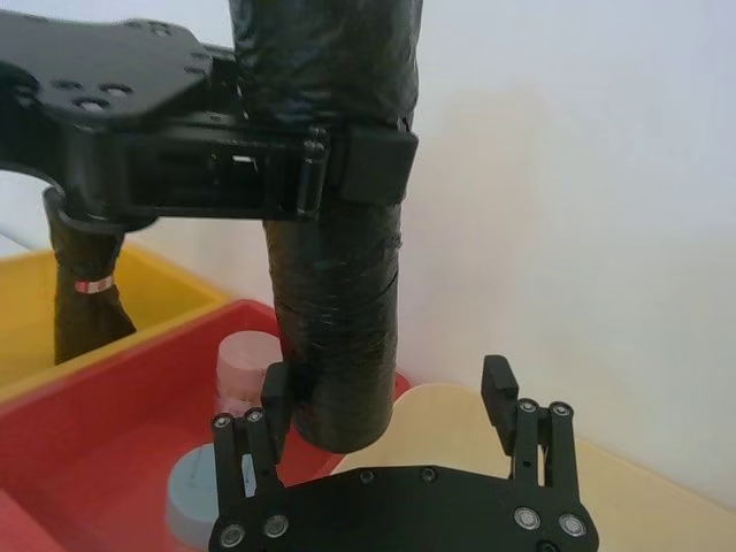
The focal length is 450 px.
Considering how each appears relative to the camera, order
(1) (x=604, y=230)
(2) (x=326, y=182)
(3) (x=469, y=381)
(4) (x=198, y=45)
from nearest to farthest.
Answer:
(2) (x=326, y=182), (4) (x=198, y=45), (1) (x=604, y=230), (3) (x=469, y=381)

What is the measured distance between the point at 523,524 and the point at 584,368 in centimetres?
25.5

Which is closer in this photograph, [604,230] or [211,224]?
[604,230]

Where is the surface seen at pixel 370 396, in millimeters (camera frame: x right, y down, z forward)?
(0, 42, 158)

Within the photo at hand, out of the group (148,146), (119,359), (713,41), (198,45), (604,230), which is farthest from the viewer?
(119,359)

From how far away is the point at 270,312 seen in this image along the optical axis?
413mm

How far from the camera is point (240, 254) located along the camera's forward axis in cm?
42.7

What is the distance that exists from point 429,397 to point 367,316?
9.20 inches

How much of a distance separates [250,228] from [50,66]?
30.8 cm

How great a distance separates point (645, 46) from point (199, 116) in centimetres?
23.7

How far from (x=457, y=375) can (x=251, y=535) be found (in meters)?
0.30

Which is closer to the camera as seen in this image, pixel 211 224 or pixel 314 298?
pixel 314 298

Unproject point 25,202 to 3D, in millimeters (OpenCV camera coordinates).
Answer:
(-408, -86, 531)

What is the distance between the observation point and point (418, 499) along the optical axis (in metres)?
0.09

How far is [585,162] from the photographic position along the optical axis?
26.9 centimetres

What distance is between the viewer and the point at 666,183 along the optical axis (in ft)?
0.82

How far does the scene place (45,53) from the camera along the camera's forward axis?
0.11 metres

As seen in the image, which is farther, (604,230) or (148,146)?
(604,230)

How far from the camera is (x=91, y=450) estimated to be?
31.5cm

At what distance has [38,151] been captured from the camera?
110 mm

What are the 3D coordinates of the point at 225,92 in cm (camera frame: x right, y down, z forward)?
(-4.6, -5.8, 14.3)

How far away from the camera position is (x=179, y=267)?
45.7cm

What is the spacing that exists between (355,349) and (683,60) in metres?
0.23
